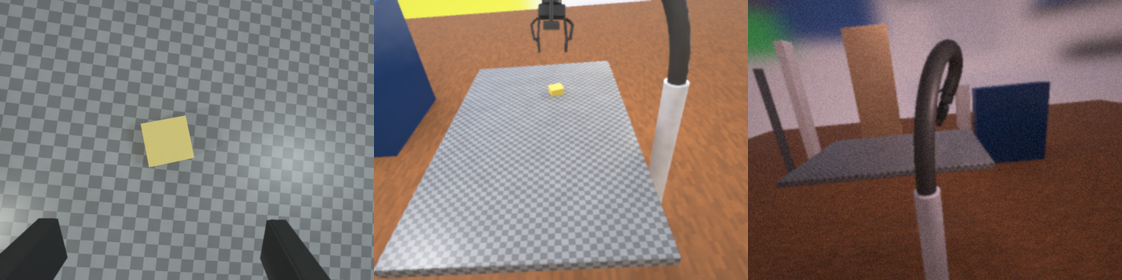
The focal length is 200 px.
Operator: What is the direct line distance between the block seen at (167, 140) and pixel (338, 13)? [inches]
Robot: 12 in.
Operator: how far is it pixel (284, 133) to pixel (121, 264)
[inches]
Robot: 10 in.
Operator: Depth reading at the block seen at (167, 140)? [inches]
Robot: 8 in.
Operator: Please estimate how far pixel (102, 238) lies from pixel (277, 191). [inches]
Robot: 8 in.
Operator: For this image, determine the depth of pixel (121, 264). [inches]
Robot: 9 in.
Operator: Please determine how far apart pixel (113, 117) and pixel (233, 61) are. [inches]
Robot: 6 in.
